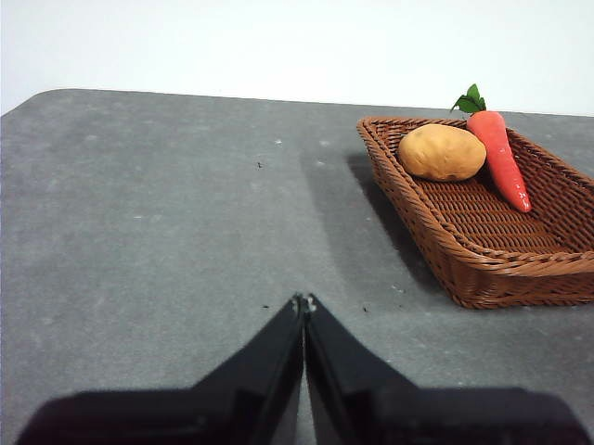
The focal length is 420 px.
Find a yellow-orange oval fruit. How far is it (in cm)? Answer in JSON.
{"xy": [436, 152], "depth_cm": 44.9}
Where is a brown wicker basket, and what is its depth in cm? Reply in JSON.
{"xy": [496, 255], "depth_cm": 26.5}
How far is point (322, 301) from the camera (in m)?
0.307
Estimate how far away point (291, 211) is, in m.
0.413
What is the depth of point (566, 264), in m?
0.270
